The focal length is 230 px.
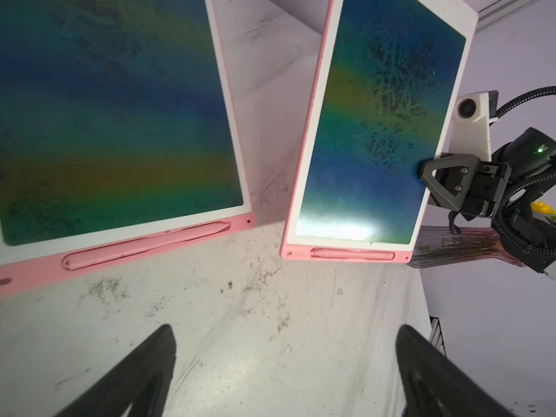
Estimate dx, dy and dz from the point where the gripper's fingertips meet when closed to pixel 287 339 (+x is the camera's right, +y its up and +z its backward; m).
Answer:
(0.007, -0.095, -0.181)

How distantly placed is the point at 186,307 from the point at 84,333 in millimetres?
65

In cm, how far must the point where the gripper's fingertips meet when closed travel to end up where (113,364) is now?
14.5

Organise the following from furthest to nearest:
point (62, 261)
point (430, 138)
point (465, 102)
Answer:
point (465, 102) > point (430, 138) > point (62, 261)

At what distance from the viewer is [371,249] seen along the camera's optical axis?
10.33 inches

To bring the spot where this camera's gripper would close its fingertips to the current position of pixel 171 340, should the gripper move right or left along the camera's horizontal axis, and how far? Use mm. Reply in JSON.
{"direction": "left", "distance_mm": 45}

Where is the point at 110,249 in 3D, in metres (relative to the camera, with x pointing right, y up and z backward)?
(-0.118, -0.027, -0.172)

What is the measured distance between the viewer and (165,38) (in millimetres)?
221

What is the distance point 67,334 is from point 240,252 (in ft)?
0.445

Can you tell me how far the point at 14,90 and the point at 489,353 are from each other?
101.2cm

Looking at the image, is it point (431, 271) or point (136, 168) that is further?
point (431, 271)

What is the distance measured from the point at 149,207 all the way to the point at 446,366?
7.96 inches

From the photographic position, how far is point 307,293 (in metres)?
0.311

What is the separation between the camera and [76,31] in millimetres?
175

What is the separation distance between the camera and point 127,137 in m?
0.189

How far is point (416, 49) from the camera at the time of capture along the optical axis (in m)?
0.224

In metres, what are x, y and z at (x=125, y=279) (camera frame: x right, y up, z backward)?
(-0.111, -0.049, -0.178)

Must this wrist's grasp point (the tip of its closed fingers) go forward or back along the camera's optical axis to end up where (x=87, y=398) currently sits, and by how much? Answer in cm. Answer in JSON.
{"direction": "back", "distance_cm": 3.4}

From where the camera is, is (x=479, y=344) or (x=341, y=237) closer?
(x=341, y=237)

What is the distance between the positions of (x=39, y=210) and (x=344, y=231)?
0.232 m

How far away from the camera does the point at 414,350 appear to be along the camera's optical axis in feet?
0.270

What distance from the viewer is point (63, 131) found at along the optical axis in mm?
163

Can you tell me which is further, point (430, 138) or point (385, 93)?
point (430, 138)

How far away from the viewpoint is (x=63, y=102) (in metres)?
0.165

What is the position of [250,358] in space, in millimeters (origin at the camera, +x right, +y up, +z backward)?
(-27, -141, -239)

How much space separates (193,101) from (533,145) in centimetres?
41.9

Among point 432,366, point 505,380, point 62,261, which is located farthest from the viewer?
point 505,380
